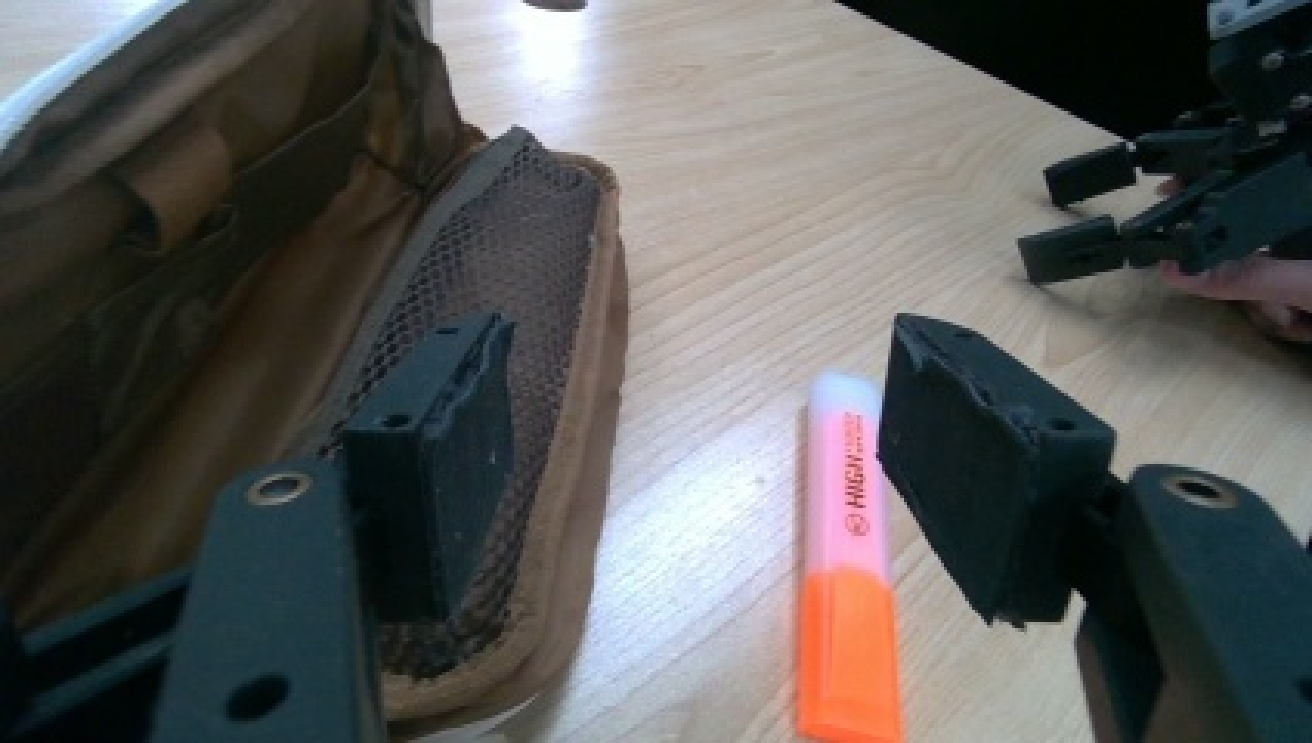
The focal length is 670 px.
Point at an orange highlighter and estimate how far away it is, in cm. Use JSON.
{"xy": [849, 704], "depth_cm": 16.3}
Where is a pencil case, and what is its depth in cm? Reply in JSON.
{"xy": [267, 212], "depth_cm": 19.5}
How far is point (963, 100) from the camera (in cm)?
48.1
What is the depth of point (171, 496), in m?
0.175
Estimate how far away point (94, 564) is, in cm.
16.0
